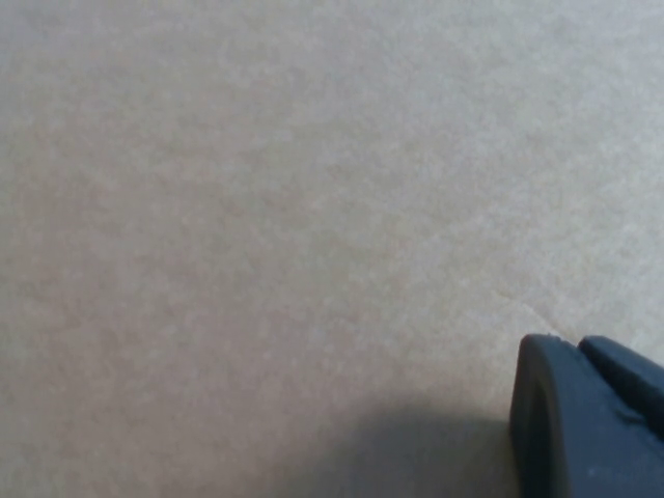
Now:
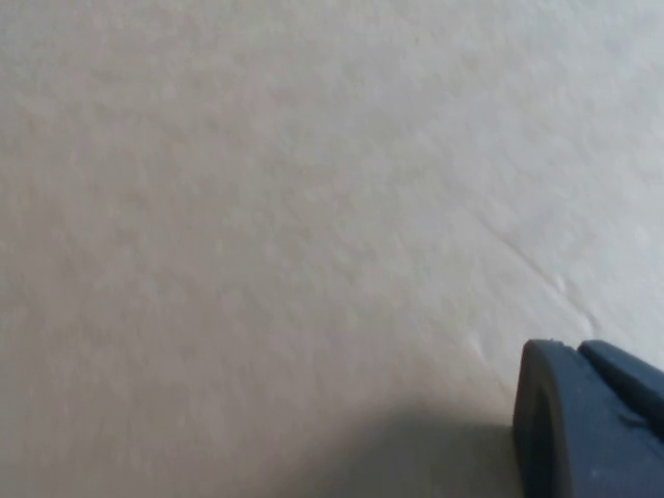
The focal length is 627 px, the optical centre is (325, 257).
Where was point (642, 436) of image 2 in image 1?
on the gripper
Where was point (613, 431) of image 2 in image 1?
on the gripper
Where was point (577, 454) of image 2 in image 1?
on the gripper
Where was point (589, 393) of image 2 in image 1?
on the gripper
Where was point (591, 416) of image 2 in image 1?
on the gripper
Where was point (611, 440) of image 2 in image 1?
on the gripper
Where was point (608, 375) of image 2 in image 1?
on the gripper
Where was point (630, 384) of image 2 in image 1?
on the gripper
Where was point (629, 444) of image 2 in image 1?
on the gripper
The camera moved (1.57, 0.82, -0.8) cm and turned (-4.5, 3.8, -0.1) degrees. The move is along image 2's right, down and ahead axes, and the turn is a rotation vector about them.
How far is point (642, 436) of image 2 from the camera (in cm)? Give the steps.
Same point in image 1: it moves with the camera, so can't triangulate
Estimated depth ≈ 8.0 cm
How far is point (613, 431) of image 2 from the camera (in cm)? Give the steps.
Same point in image 1: it moves with the camera, so can't triangulate
Estimated depth ≈ 8.1 cm
